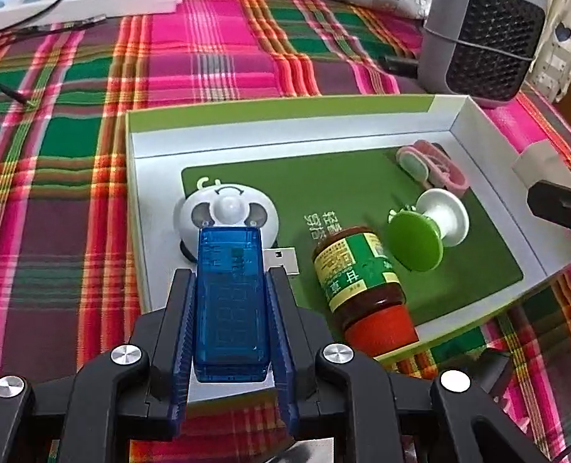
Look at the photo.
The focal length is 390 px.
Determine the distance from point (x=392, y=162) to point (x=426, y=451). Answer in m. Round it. 0.20
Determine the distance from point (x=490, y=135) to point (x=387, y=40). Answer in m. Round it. 0.19
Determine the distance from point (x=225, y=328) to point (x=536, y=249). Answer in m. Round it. 0.22
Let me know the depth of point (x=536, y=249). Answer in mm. 221
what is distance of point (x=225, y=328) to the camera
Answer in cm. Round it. 11
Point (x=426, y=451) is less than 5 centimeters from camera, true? no
